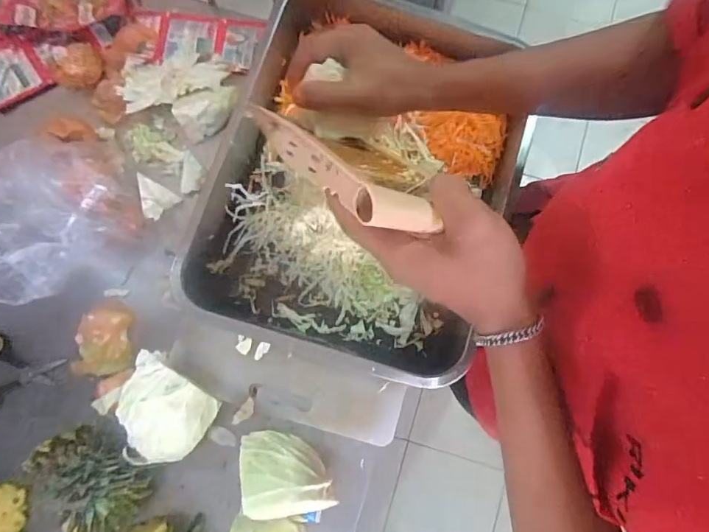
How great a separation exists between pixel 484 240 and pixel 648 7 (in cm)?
222.3

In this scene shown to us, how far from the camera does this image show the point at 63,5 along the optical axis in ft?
2.122

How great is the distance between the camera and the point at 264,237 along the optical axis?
57.7 cm

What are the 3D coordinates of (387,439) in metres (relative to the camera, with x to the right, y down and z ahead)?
(0.041, 0.211, 0.564)

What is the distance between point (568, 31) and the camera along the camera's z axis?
183.8 cm

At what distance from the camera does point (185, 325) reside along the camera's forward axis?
57.3 cm

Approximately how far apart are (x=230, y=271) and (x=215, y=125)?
0.198 m

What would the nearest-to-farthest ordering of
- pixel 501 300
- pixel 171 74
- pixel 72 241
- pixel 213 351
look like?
pixel 501 300 → pixel 72 241 → pixel 213 351 → pixel 171 74

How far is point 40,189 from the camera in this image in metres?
0.525

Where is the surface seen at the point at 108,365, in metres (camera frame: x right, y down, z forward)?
(-0.290, 0.118, 0.568)

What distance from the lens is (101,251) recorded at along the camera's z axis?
529 millimetres

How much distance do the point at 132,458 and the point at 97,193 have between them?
0.294m

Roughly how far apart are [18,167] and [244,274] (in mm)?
263

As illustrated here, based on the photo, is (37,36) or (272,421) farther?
(37,36)

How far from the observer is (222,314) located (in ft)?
1.668

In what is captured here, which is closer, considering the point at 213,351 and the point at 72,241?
the point at 72,241

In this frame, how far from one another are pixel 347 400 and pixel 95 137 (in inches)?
18.09

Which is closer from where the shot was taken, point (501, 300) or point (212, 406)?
point (501, 300)

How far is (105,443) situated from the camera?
52.6 centimetres

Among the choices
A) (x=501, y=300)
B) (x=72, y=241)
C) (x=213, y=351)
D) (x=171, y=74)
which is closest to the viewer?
(x=501, y=300)

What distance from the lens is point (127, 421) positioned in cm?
50.0

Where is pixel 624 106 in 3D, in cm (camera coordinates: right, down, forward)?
(25.1, -14.8, 41.9)

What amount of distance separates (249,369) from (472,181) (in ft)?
1.202
